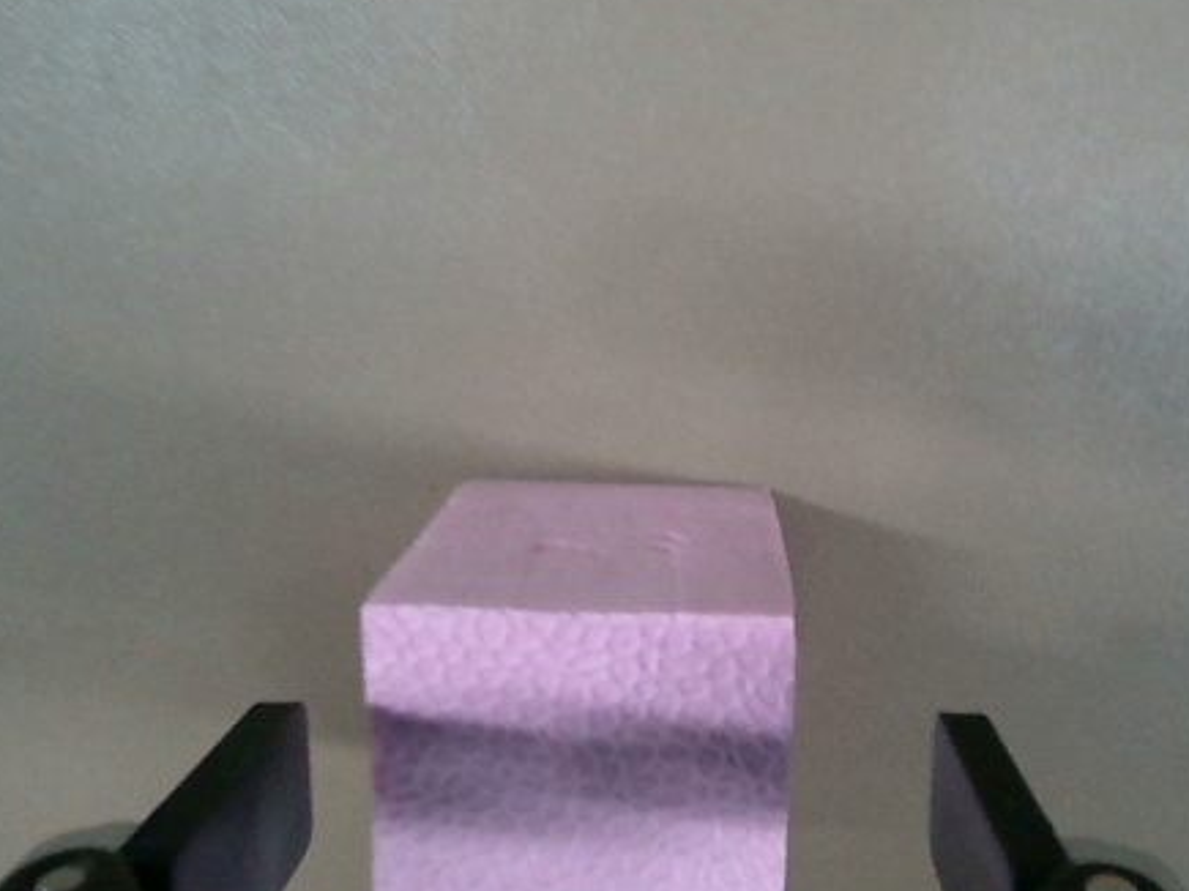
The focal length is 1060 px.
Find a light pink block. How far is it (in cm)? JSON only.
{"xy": [578, 731], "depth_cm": 14.7}
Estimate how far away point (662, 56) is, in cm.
19.1
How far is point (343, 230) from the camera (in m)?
0.197
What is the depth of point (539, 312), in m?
0.200
